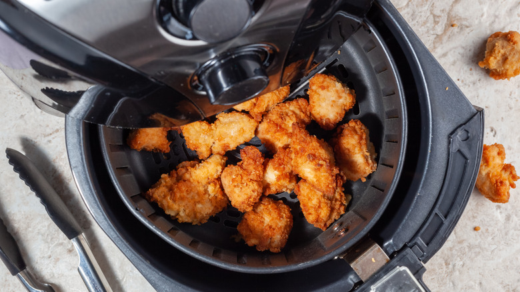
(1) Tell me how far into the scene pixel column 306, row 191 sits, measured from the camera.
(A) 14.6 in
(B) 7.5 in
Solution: A
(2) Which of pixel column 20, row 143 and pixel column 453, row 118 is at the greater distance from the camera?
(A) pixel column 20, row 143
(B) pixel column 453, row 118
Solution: A
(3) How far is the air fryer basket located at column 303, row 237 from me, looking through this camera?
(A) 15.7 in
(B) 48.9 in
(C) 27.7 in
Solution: A
